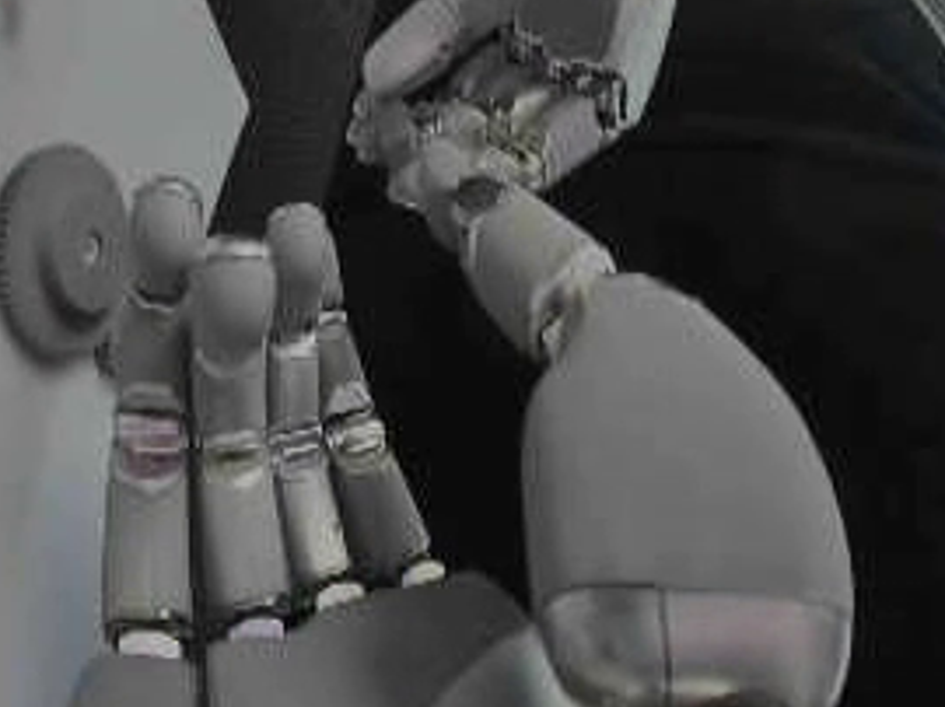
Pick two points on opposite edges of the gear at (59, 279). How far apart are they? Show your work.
Real size ≈ 6.0 cm
Edges: (59, 145), (59, 362)
Size in the image = 362 - 145 = 217 px
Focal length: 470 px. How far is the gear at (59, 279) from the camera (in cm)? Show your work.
Distance from the camera = focal length · real size / size in the image = 470 · 6.0 / 217 = 13.0 cm
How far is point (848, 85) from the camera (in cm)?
86.0
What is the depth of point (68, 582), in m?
0.134
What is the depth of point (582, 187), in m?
0.803
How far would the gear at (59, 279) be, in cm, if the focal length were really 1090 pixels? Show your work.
Distance from the camera = focal length · real size / size in the image = 1090 · 6.0 / 217 = 30.1 cm
